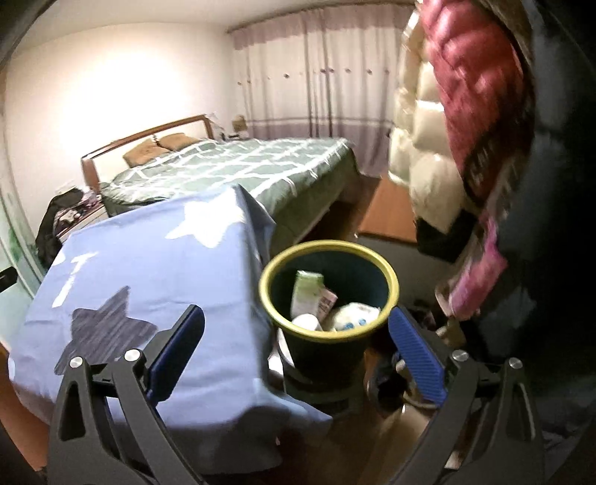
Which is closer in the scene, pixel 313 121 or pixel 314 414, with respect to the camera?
pixel 314 414

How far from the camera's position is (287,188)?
1.11 meters

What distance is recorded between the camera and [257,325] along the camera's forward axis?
0.27 meters

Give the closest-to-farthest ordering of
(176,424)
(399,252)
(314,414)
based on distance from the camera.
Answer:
1. (176,424)
2. (314,414)
3. (399,252)

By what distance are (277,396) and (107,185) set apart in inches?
98.59

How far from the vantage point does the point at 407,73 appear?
309mm

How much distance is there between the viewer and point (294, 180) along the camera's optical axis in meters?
1.19

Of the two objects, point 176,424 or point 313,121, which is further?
point 313,121

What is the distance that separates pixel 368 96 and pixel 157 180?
8.321ft

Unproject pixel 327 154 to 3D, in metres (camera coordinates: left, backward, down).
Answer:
(-0.244, -1.634, -0.680)

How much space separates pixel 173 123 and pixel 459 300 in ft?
10.54

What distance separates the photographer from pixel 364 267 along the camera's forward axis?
428 millimetres

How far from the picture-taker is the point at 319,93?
2560 mm

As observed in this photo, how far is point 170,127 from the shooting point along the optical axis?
232.5 centimetres

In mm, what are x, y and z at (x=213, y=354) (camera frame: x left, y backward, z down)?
(89, -217, 120)

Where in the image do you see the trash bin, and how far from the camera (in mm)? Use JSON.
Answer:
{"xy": [387, 269], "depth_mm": 373}

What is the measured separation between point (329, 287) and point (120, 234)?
1.781 ft

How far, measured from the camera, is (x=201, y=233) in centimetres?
43.6

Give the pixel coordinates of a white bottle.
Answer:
(306, 322)
